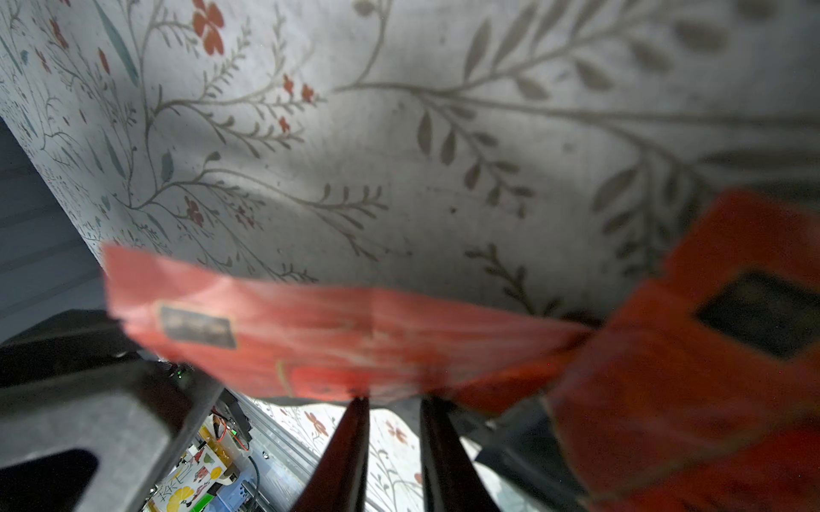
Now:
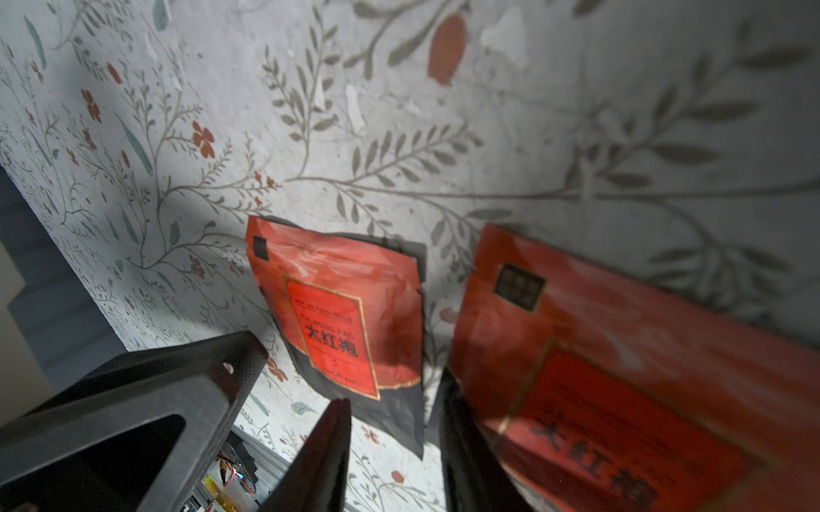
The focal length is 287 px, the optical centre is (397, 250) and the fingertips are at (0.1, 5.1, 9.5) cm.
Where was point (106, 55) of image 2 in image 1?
out of view
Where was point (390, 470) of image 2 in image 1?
[414, 471]
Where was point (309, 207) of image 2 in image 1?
[367, 135]
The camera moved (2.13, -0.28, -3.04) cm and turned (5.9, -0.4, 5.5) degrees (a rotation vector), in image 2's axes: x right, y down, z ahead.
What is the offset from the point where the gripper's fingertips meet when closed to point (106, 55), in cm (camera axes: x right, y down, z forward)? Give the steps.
In image 1: out of view, so can't triangulate
Depth ≈ 12.6 cm
Right of the camera ≈ -12.8 cm
Down from the camera ≈ -8.0 cm
Offset = (right, down, depth) - fingertips = (-12.8, -8.0, 12.6) - (0.1, 5.1, 9.5) = (-12.9, -13.1, 3.1) cm
Between the fingers? no
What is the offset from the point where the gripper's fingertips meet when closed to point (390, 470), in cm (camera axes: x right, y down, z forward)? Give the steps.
In image 1: (414, 471)
Lens distortion: small
Corrected for the turn = (414, 471) rotated by (-5.9, 0.4, -5.5) degrees = (442, 519)
Disparity in x = 442 - 390 = 52 px
Pixels from centre = 442 - 397 = 45 px
Depth = (focal length × move right - pixels from centre × move ahead) / disparity = (287 × 2.13 - 45 × (-3.04)) / 52 = (611.31 - (-136.8)) / 52 = 748.11 / 52 = 14.4 cm
Right of the camera ≈ -0.3 cm
Down from the camera ≈ 10.3 cm
Offset = (right, down, depth) - fingertips = (-0.3, 10.3, 14.4) - (0.1, 5.1, 9.5) = (-0.4, 5.2, 4.9) cm
Between the fingers? no
